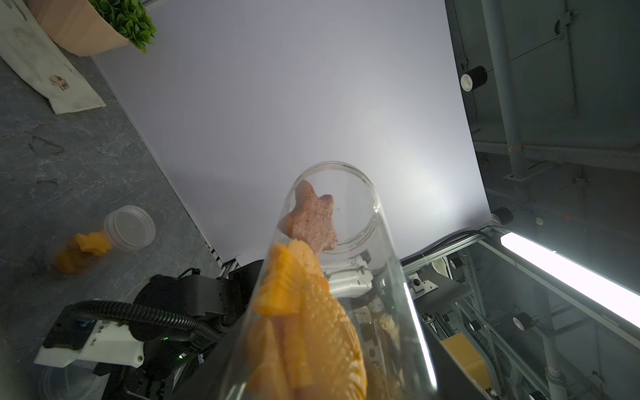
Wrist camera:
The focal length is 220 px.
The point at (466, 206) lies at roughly 799 millimetres from the camera.
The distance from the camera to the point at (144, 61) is 604 millimetres.
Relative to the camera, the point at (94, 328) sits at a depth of 206 millimetres.
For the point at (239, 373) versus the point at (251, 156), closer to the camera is the point at (239, 373).
